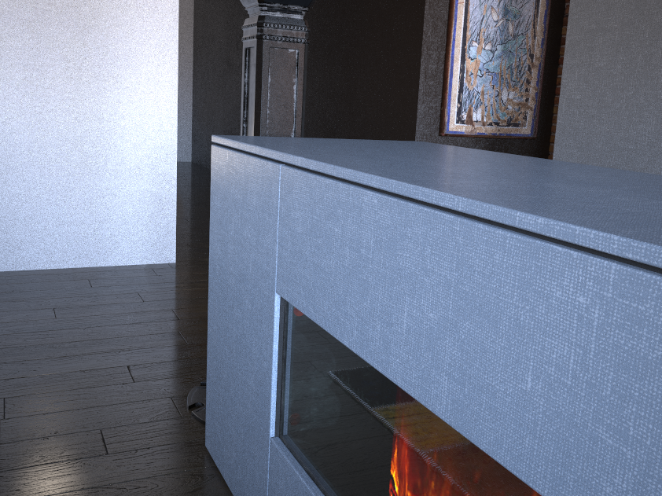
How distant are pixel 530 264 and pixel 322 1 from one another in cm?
531

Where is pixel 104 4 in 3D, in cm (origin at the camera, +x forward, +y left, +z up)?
(350, 113, 122)

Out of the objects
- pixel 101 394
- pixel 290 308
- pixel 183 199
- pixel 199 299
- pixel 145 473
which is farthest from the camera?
pixel 183 199

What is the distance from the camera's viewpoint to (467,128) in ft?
14.8

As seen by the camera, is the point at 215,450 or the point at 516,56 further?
the point at 516,56

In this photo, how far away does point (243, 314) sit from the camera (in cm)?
153

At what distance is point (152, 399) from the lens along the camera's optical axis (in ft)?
7.17

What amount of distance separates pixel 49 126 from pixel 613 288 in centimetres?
342

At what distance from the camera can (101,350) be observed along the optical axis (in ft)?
8.43

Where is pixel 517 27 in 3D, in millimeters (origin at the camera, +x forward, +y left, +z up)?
(4496, -1219, 1437)

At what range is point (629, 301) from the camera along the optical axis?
1.88 feet

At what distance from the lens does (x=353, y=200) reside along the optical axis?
3.36ft

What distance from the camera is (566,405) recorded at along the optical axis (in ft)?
2.11

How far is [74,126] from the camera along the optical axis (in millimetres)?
3560

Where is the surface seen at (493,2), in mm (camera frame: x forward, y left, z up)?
(4379, -1033, 1560)

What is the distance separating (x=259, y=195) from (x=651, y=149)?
2.52 m

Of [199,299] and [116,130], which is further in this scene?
[116,130]

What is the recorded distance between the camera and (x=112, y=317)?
9.66 ft

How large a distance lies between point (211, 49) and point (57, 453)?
7.43 metres

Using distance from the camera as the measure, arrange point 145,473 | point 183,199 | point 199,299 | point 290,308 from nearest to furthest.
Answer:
point 290,308 → point 145,473 → point 199,299 → point 183,199

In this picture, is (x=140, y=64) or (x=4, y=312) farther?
(x=140, y=64)

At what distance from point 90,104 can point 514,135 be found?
2.70m

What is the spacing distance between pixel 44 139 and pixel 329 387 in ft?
9.36
